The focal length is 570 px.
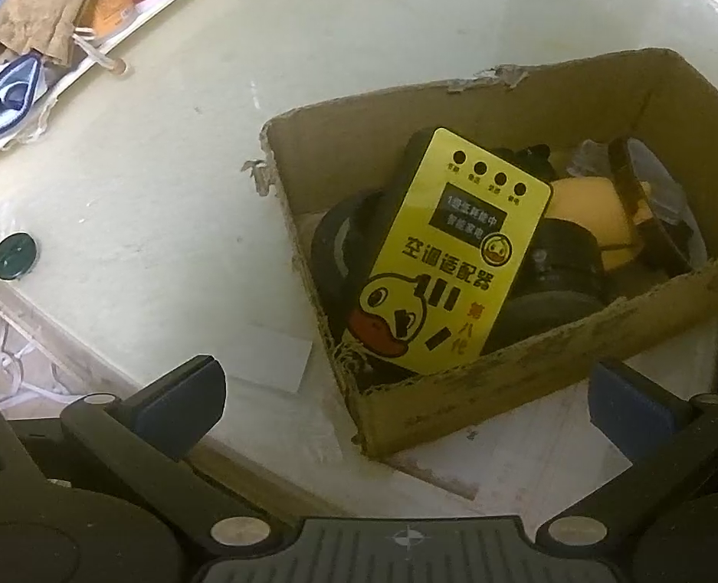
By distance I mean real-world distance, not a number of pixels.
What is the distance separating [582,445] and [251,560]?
8.54 inches

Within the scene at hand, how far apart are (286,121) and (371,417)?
0.130 m

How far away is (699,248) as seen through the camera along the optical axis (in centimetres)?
27.2

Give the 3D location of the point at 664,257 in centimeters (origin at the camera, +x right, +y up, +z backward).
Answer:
(14.6, 1.4, -24.6)

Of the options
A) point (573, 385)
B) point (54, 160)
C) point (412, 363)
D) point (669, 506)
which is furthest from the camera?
point (54, 160)

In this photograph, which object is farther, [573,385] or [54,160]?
[54,160]

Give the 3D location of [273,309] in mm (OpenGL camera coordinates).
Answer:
(-42, -9, -278)

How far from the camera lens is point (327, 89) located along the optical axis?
0.360 meters

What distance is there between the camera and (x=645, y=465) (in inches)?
2.92

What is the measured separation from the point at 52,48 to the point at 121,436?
0.320 metres

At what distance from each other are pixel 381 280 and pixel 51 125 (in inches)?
11.34

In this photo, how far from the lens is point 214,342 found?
0.884 ft

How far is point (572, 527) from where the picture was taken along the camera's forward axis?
0.205 feet

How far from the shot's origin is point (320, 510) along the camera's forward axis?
23.1 cm

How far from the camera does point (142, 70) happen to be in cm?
37.2

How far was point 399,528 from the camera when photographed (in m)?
0.065

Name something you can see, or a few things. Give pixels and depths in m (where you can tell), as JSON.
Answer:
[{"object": "yellow duck label", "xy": [451, 258], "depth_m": 0.204}, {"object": "small dark round cap", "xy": [14, 254], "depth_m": 0.284}, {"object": "cardboard box", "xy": [566, 373]}]

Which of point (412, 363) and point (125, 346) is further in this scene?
point (125, 346)
